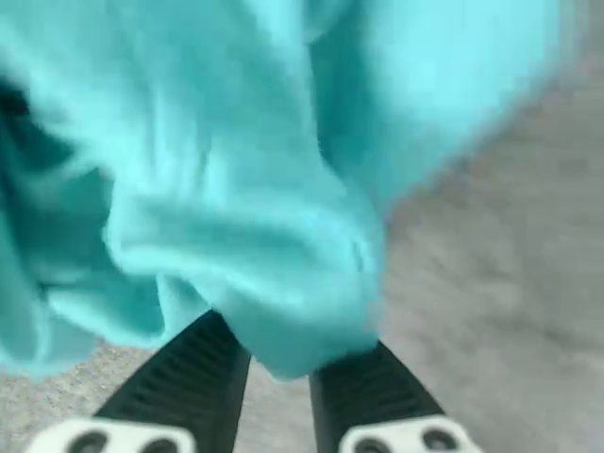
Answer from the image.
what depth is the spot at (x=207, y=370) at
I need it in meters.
About 0.096 m
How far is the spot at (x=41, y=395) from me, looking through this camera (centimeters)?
About 18.9 cm
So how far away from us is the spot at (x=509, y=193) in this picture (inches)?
About 5.3 in
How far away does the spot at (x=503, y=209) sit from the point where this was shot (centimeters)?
About 13.7 cm
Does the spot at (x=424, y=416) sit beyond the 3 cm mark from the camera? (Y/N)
Y
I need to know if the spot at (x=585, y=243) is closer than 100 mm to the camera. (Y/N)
N
